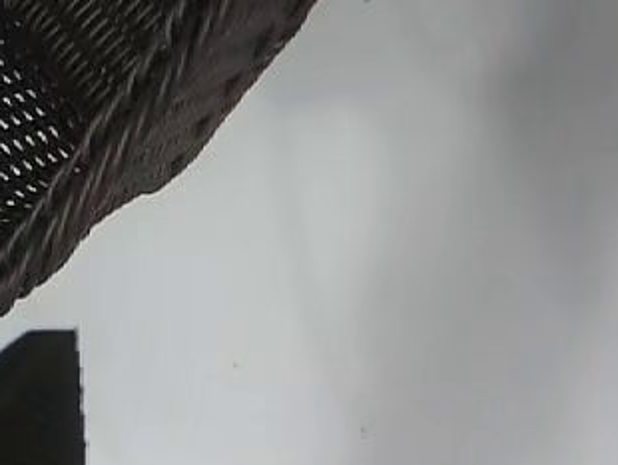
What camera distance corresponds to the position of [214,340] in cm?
36.6

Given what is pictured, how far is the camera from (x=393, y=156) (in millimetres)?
332

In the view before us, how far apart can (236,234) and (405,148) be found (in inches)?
2.79

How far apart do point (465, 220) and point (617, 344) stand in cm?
5.8

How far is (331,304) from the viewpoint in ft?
1.12

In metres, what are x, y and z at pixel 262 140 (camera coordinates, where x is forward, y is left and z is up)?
(0.357, 0.016, 0.032)

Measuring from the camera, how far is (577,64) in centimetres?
30.1

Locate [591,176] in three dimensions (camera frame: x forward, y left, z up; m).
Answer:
(0.300, -0.084, 0.016)

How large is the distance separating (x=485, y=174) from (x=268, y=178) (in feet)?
0.26

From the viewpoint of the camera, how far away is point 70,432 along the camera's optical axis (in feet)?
0.40

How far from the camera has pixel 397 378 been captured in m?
0.33

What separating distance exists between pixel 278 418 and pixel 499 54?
5.59 inches

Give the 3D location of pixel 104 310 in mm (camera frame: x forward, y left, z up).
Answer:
(391, 76, -29)

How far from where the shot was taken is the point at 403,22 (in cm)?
33.0

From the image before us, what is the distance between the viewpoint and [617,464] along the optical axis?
298 millimetres

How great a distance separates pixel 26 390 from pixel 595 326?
0.22 m

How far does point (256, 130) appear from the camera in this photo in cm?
35.8

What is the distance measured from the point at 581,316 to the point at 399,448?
0.239 feet
